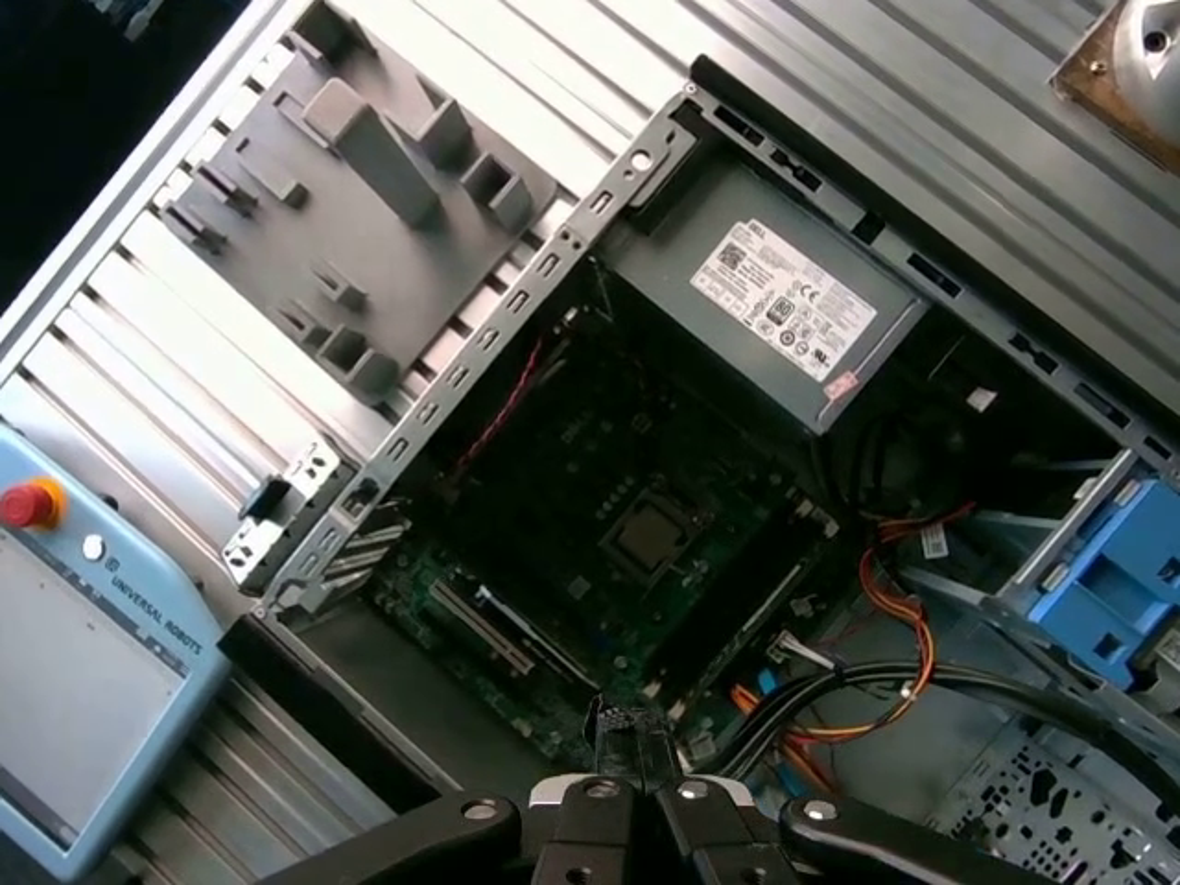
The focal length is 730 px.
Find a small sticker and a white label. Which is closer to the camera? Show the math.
Small sticker: pixel (935, 548), depth ~ 43.0 cm
White label: pixel (756, 275), depth ~ 34.2 cm
Comparison: 34.2 < 43.0
Closer to the camera: white label
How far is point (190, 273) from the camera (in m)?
0.54
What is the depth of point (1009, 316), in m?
0.32
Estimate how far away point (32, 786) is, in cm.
51.3
